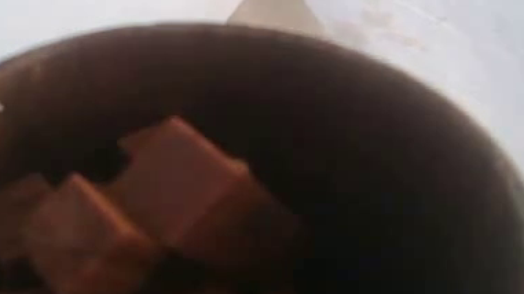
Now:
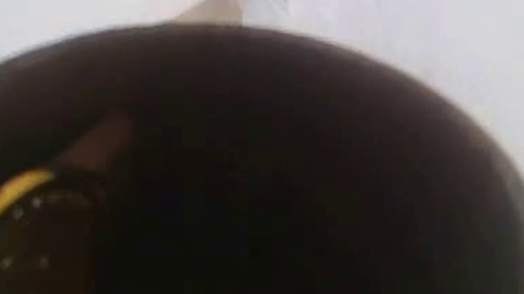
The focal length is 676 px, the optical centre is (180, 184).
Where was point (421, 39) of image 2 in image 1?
out of view
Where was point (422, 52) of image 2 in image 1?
out of view
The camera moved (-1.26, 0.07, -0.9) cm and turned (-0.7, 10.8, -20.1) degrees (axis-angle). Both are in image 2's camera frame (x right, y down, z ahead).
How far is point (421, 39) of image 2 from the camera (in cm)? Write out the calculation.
Same point in image 1: out of view, so can't triangulate
Estimated depth ~ 85.7 cm
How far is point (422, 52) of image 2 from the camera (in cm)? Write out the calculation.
Same point in image 1: out of view, so can't triangulate
Estimated depth ~ 85.1 cm
